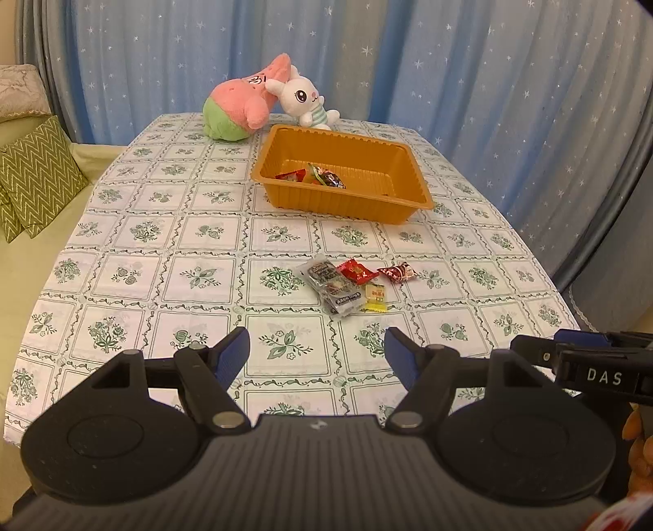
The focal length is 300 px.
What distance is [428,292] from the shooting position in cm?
38.1

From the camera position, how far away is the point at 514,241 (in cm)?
50.3

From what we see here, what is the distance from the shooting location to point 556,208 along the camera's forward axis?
1010 mm

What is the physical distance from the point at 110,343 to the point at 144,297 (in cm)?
7.0

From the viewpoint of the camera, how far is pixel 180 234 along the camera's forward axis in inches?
15.64

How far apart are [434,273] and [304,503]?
40.5 centimetres

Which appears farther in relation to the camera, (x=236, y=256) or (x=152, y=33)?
(x=152, y=33)

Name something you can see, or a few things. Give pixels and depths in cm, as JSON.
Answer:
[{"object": "tablecloth", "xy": [196, 241], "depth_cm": 39.0}, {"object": "orange tray", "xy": [408, 180], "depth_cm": 50.9}]

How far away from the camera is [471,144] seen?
0.921m

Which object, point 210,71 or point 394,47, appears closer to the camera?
point 394,47

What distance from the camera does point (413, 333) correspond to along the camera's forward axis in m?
0.332

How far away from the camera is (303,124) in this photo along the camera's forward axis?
25.27 inches

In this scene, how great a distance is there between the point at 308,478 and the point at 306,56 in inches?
39.99

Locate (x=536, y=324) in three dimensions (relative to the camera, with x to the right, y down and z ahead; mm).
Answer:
(323, 97, 358)

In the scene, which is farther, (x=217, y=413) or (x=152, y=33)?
(x=152, y=33)

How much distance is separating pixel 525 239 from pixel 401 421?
146.9 cm

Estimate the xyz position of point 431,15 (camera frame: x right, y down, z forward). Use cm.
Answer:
(33.8, -72.6, 64.5)

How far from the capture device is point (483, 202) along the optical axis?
594 mm
